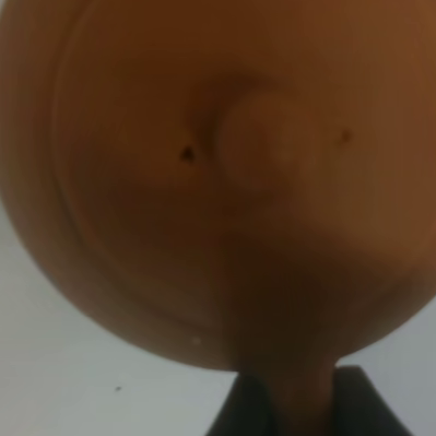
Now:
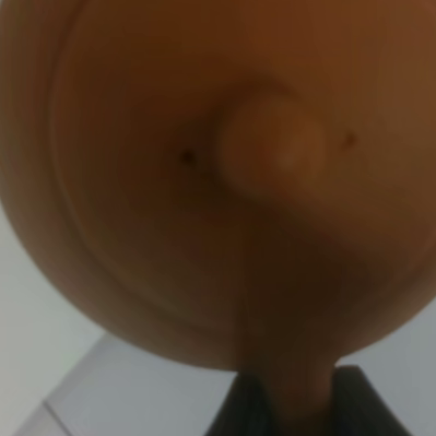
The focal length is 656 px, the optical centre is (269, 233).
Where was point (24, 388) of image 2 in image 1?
hidden
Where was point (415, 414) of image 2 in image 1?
out of view
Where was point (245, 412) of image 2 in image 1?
on the gripper
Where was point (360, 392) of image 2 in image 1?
on the gripper
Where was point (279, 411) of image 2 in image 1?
on the gripper
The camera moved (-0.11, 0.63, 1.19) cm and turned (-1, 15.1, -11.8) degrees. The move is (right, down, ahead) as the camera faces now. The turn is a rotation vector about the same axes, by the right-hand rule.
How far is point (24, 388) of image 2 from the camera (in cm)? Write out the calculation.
Match in image 1: hidden, so can't triangulate
Estimated depth: about 37.9 cm
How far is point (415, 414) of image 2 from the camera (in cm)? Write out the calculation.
Match in image 1: out of view, so can't triangulate
Estimated depth: about 43.7 cm
